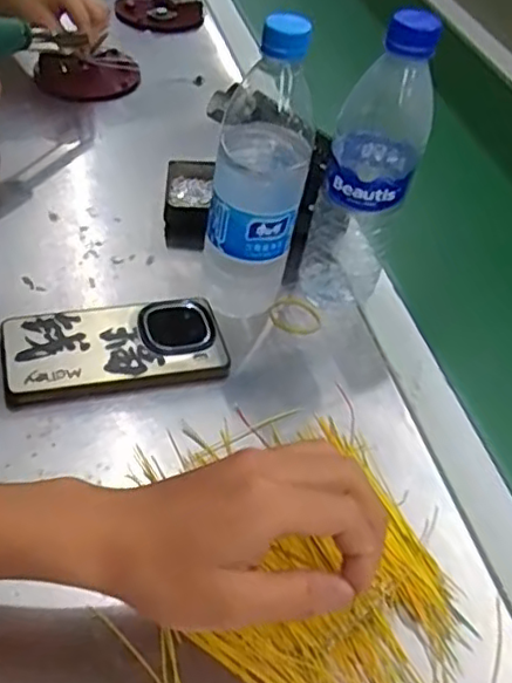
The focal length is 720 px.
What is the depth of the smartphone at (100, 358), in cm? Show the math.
Edges: (1, 364), (223, 335)
Real size across the line of sight ≈ 16.6 cm
Apparent size = √((223 − 1)² + (364 − 335)²) = 224 px
Distance = focal length × real size ÷ apparent size = 720 × 16.6 ÷ 224 = 53.4 cm
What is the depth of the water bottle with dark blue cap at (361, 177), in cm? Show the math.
Edges: (424, 9), (323, 307)
Real size across the line of sight ≈ 22.9 cm
Apparent size = √((424 − 323)² + (307 − 9)²) = 315 px
Distance = focal length × real size ÷ apparent size = 720 × 22.9 ÷ 315 = 52.3 cm
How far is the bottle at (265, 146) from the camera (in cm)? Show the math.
Edges: (288, 13), (236, 317)
Real size across the line of sight ≈ 22.0 cm
Apparent size = √((288 − 236)² + (317 − 13)²) = 308 px
Distance = focal length × real size ÷ apparent size = 720 × 22.0 ÷ 308 = 51.4 cm
